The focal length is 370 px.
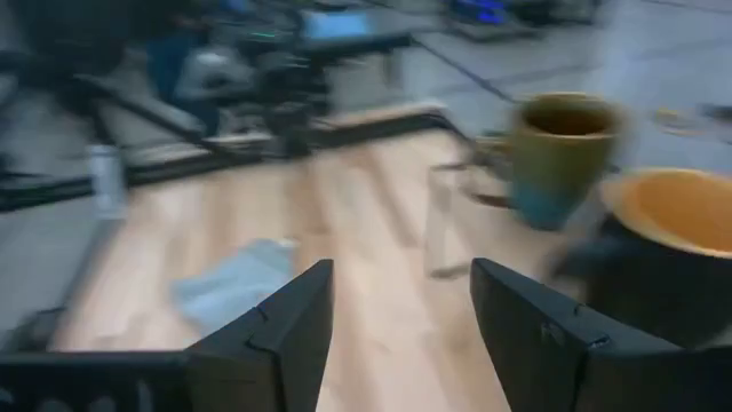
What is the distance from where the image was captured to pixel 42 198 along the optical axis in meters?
0.78

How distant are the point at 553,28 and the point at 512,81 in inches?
77.05

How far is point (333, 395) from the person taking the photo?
410 millimetres

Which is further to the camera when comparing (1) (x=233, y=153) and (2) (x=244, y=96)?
(1) (x=233, y=153)

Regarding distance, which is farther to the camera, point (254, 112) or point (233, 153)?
point (233, 153)

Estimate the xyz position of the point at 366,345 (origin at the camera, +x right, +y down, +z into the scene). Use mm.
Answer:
(-1, 166, 456)

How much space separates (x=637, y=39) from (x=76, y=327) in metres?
5.30

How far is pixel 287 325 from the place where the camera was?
0.07 metres

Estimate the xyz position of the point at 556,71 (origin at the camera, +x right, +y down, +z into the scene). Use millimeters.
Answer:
(1783, -1298, 3488)

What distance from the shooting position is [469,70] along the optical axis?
12.146 feet

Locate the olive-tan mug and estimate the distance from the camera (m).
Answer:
(562, 149), 0.299 m

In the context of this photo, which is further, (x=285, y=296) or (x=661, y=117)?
(x=661, y=117)

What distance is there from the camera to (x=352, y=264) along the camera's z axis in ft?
1.87

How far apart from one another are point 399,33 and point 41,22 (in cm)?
89.6

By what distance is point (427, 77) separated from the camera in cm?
369.1

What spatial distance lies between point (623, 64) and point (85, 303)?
4.46 meters

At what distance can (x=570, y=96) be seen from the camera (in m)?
0.35

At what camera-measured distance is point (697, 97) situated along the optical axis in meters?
2.88

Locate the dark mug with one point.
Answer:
(675, 247)
